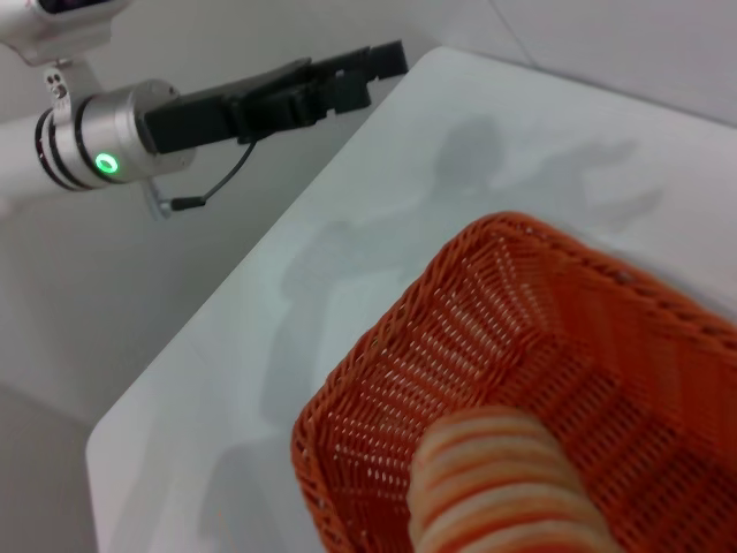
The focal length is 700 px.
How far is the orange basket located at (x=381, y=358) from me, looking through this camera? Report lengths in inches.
That's 17.7 inches.
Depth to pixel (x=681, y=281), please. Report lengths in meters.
0.442 meters or so.
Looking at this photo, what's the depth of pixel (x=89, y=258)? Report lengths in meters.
Close to 0.857 meters.
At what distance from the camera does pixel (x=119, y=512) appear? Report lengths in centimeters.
The depth is 62.1 centimeters.
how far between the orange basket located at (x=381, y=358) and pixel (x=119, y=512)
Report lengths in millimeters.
Straight line: 326 millimeters.
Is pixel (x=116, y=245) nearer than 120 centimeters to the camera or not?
Yes
